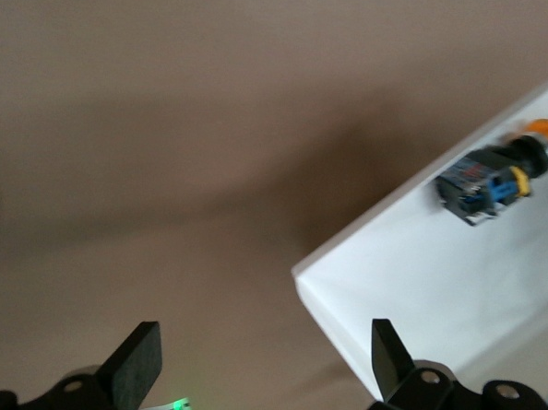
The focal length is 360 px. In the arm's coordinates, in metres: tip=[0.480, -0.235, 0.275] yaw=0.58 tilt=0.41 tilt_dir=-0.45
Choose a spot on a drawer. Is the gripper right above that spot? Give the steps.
Drawer: pixel (426, 273)
Spot straight below the gripper: (227, 146)
Gap right in the image ~ 0.137 m
Gap up in the image ~ -0.053 m
Image right, in the arm's axes = (cos(yaw), sin(yaw)) = (cos(0.58), sin(0.58)) = (0.836, 0.548)
Image up, in the arm's axes = (-sin(yaw), cos(yaw)) = (-0.548, 0.836)
Move = gap right * image right + gap up * image up = 0.137 * (0.836, 0.548) + (-0.053) * (-0.548, 0.836) = (0.144, 0.031) m
Goal = tip + move = (0.480, -0.235) + (0.144, 0.031) = (0.624, -0.204) m
Length of the move = sqrt(0.144**2 + 0.031**2) = 0.147 m
Lined up (within 0.02 m)? 0.147 >= 0.02, so no
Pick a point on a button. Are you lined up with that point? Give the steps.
Button: pixel (505, 169)
Spot straight below the gripper: (227, 146)
Gap right in the image ~ 0.184 m
Gap up in the image ~ 0.031 m, after correcting for the viewing angle (in raw pixels, the point is below the landing spot)
Image right, in the arm's axes = (cos(yaw), sin(yaw)) = (cos(0.58), sin(0.58)) = (0.836, 0.548)
Image up, in the arm's axes = (-sin(yaw), cos(yaw)) = (-0.548, 0.836)
Move = gap right * image right + gap up * image up = 0.184 * (0.836, 0.548) + 0.031 * (-0.548, 0.836) = (0.137, 0.127) m
Goal = tip + move = (0.480, -0.235) + (0.137, 0.127) = (0.617, -0.108) m
Length of the move = sqrt(0.137**2 + 0.127**2) = 0.187 m
Lined up (within 0.02 m)? 0.187 >= 0.02, so no
